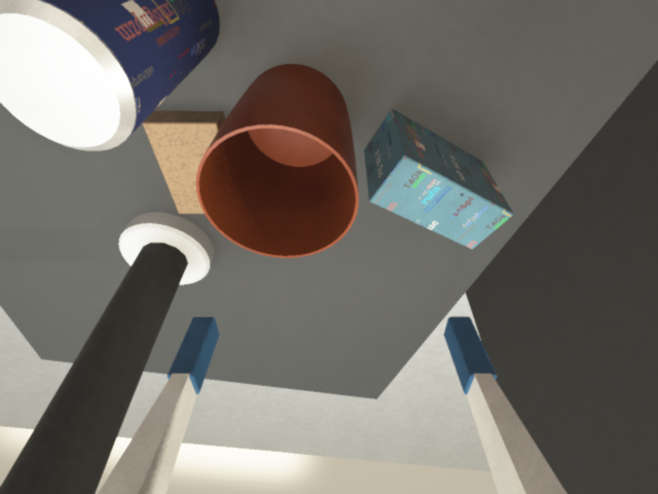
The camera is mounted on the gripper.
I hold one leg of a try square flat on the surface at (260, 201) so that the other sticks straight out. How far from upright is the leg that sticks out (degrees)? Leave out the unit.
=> 88
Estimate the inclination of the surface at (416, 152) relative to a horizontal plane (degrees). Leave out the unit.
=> 90
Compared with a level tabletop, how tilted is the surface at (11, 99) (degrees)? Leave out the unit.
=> 0
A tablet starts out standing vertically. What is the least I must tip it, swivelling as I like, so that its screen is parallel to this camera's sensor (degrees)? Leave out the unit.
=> 46
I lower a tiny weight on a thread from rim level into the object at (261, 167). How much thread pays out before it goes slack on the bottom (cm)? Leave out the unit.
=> 10.3
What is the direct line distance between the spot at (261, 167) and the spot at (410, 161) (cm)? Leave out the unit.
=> 12.3
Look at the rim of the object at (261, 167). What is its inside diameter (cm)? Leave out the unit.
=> 8.6
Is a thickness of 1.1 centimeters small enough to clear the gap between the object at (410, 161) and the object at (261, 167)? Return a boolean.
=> True
